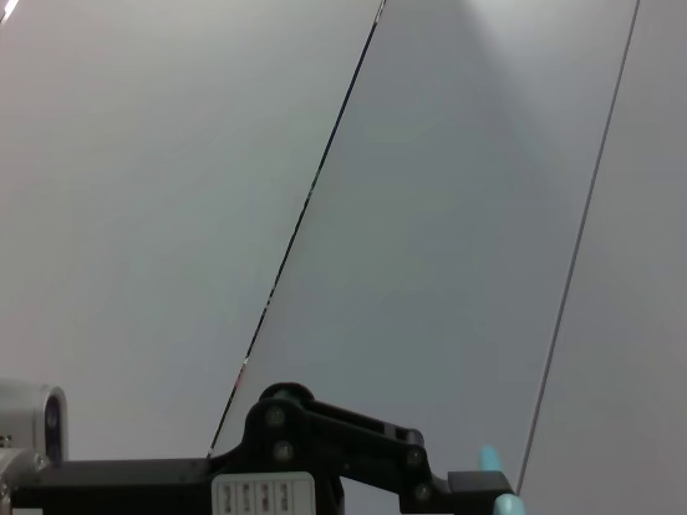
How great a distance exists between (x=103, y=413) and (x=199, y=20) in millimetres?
452

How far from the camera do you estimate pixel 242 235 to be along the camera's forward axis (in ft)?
2.957

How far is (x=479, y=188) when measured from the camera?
0.769 metres

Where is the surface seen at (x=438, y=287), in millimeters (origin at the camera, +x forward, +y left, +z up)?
(743, -94, -30)

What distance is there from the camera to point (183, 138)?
2.798ft

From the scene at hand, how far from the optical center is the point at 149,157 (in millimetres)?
826

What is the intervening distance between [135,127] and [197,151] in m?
0.078

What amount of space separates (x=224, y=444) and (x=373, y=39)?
574mm

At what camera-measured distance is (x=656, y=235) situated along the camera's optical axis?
23.96 inches

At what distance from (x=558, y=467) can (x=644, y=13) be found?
43.9cm

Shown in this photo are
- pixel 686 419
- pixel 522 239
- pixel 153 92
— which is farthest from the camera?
pixel 153 92

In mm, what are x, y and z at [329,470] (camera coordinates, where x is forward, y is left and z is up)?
(183, 3, -51)

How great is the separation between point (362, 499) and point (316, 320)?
8.79 inches

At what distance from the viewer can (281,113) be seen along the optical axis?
0.944m

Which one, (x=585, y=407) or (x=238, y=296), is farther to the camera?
(x=238, y=296)

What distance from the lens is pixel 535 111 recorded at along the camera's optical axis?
0.766m

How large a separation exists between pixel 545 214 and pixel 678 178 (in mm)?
118

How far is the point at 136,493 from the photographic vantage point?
18.0cm

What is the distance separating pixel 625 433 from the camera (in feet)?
1.813

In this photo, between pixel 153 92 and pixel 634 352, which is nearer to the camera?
pixel 634 352

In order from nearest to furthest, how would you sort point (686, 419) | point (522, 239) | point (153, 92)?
point (686, 419), point (522, 239), point (153, 92)

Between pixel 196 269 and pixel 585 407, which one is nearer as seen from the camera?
pixel 585 407

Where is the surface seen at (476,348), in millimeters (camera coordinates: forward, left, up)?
(677, -118, -82)
